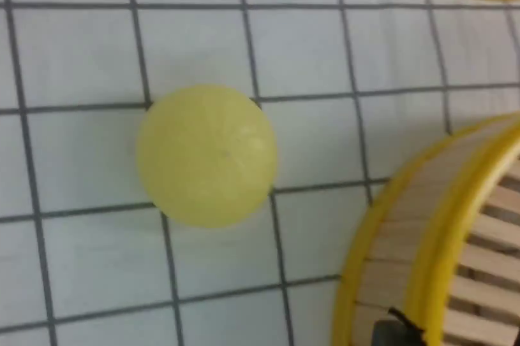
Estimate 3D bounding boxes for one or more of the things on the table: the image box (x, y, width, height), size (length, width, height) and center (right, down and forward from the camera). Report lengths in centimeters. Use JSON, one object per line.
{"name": "yellow plastic object", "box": [137, 85, 140, 142], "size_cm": [5.3, 5.1, 4.1], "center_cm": [-2.4, -0.4, 23.5]}

